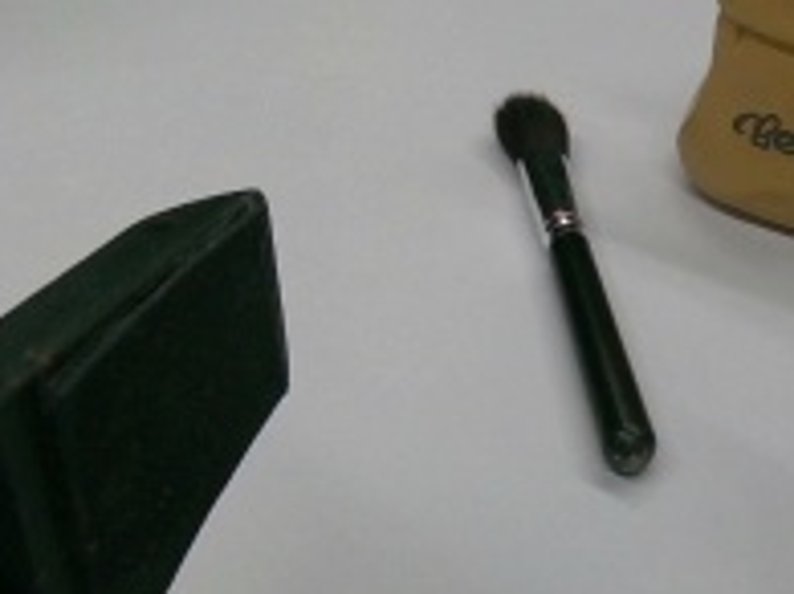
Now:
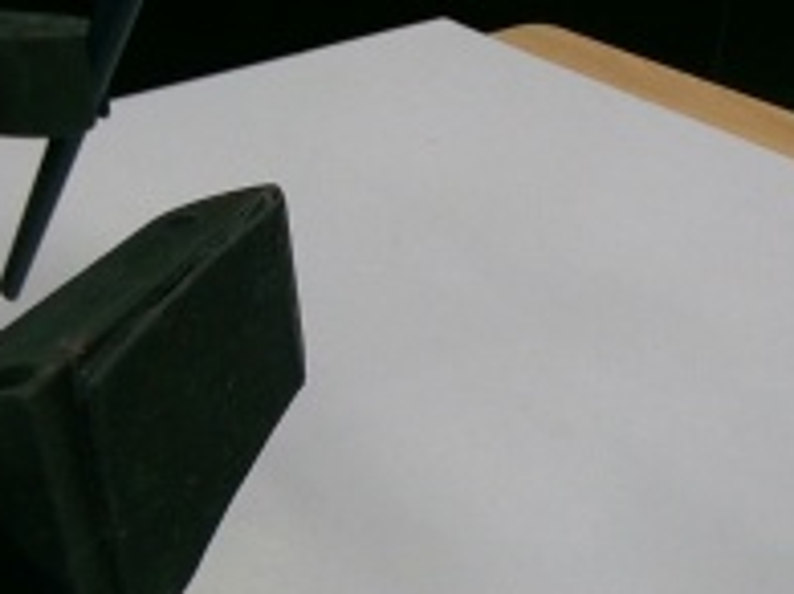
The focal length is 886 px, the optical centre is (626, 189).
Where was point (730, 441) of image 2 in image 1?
[405, 97]
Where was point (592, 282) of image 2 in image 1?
[293, 11]
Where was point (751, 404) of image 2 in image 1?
[430, 76]
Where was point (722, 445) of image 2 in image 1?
[397, 100]
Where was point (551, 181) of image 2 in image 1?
out of view
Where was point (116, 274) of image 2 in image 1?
on the gripper
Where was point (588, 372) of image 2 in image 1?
[276, 65]
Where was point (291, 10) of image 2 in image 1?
out of view
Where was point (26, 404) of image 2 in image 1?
on the gripper
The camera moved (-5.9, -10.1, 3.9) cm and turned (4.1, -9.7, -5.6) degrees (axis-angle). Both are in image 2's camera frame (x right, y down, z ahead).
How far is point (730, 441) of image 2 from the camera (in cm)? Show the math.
In image 1: (405, 97)
Lens distortion: small
Corrected for the turn = (405, 97) rotated by (-4.1, 9.7, 5.6) degrees = (566, 149)
Disparity in y = 149 − 441 = -292 px
Pixels from centre = 149 − 189 = -40 px
Depth = (focal length × move down − pixels from centre × move ahead) / disparity = (886 × (-10.1) − (-40) × 3.9) / (-292) = (-8948.6 − (-156)) / (-292) = -8792.6 / (-292) = 30.1 cm
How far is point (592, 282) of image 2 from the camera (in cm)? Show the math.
In image 1: (293, 11)
Lens distortion: small
Corrected for the turn = (293, 11) rotated by (-4.1, 9.7, 5.6) degrees = (473, 60)
Disparity in y = 60 − 282 = -222 px
Pixels from centre = 60 − 189 = -129 px
Depth = (focal length × move down − pixels from centre × move ahead) / disparity = (886 × (-10.1) − (-129) × 3.9) / (-222) = (-8948.6 − (-503.1)) / (-222) = -8445.5 / (-222) = 38.0 cm
